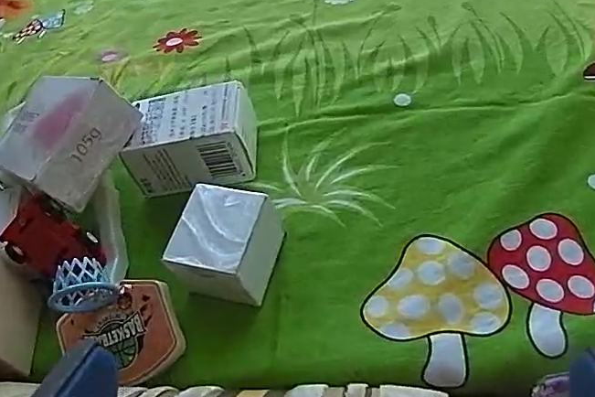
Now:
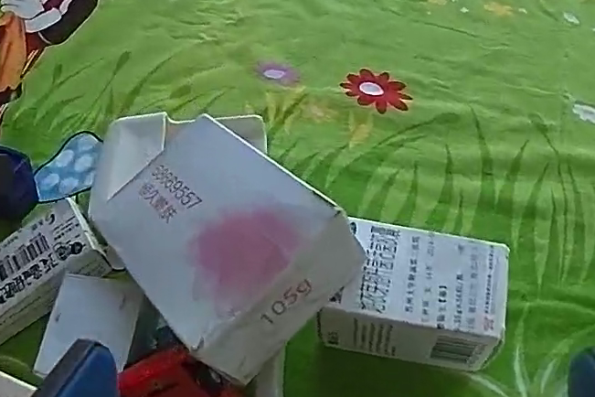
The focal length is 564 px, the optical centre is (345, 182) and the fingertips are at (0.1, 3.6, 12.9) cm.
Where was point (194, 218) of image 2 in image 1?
[34, 123]
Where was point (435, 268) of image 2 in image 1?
[188, 108]
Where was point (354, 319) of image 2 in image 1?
[142, 155]
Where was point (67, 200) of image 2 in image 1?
out of view
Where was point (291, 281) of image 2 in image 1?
[83, 128]
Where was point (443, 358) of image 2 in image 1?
[219, 172]
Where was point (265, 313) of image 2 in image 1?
[73, 153]
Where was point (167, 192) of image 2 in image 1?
[23, 121]
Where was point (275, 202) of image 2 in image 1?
[72, 94]
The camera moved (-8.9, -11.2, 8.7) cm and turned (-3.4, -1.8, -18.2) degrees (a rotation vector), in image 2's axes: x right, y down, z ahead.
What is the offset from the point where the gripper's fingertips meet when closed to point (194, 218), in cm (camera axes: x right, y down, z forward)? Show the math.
In image 1: (34, 123)
Lens distortion: too large to triangulate
Depth by eye ≈ 19.1 cm
Right of the camera = (x - centre x) × depth / focal length = (194 - 345) × 19.1 / 564 = -5.1 cm
Down from the camera = (y - centre y) × depth / focal length = (218 - 182) × 19.1 / 564 = 1.2 cm
Offset = (right, down, depth) - fingertips = (-5.1, 1.2, 19.1) - (0.1, 3.6, 12.9) = (-5.2, -2.4, 6.2) cm
Between the fingers? no
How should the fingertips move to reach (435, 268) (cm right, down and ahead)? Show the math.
In image 1: (188, 108)
Lens distortion: small
Without the rotation = (188, 108) rotated by (3.4, 1.8, 18.2) degrees = (241, 32)
Shift in y = 32 - 268 = -236 px
Pixels from centre = 32 - 182 = -150 px
Depth = (focal length × move down - pixels from centre × move ahead) / shift = (564 × (-11.2) - (-150) × 8.7) / (-236) = (-6316.8 - (-1305)) / (-236) = -5011.8 / (-236) = 21.2 cm
Right of the camera = (x - centre x) × depth / focal length = (435 - 345) × 21.2 / 564 = 3.4 cm
Down from the camera = (y - centre y) × depth / focal length = (268 - 182) × 21.2 / 564 = 3.2 cm
Offset = (right, down, depth) - fingertips = (3.4, 3.2, 21.2) - (0.1, 3.6, 12.9) = (3.3, -0.4, 8.3) cm
Between the fingers? no
